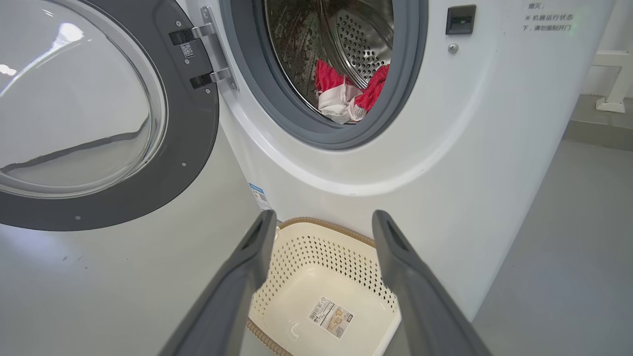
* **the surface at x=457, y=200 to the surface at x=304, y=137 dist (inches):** 10.5
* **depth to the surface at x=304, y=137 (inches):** 17.2
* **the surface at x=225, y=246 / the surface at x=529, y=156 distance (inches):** 28.1
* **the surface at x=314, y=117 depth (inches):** 18.4
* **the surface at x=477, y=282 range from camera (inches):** 13.5
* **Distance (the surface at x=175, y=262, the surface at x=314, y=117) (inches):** 23.4
